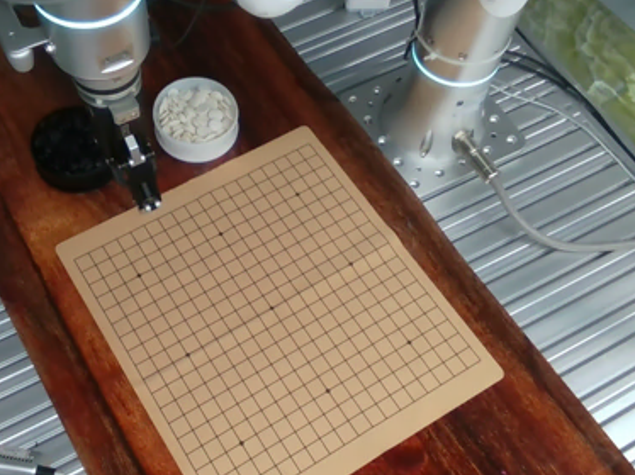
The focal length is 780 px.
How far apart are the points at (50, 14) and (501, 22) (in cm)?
57.9
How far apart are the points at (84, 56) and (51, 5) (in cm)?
6.0
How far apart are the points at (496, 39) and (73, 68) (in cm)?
56.4
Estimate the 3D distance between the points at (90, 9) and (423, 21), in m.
0.541
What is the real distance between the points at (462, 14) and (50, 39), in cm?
52.6
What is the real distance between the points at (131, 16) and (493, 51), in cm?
53.9
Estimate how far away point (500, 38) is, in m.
1.007
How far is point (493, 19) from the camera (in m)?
0.969
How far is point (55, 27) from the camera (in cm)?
69.1
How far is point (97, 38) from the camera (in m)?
0.694
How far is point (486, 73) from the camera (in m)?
1.067
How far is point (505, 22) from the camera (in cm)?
98.3
